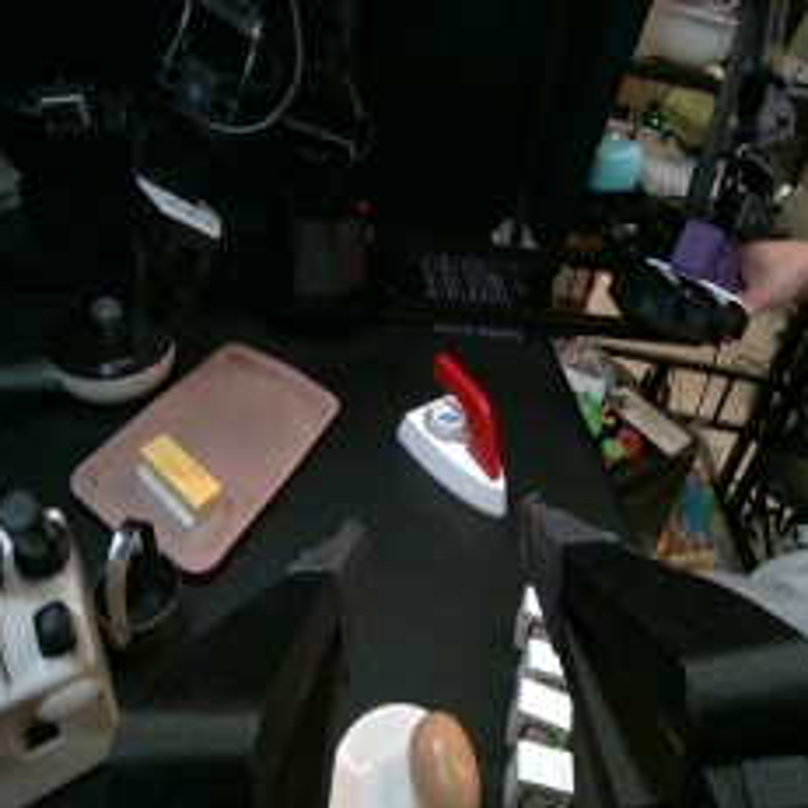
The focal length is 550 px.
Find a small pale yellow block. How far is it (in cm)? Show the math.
Location: (166, 456)
Endpoints: (152, 444), (213, 505)
Size in the image = sqrt((213 - 152)^2 + (505 - 444)^2) = 86 px
Real size ≈ 7.0 cm
Distance from the camera = focal length * real size / size in the image = 550 * 7.0 / 86 = 44.8 cm
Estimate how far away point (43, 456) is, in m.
0.449
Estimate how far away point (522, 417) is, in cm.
58.1
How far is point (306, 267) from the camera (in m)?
0.611
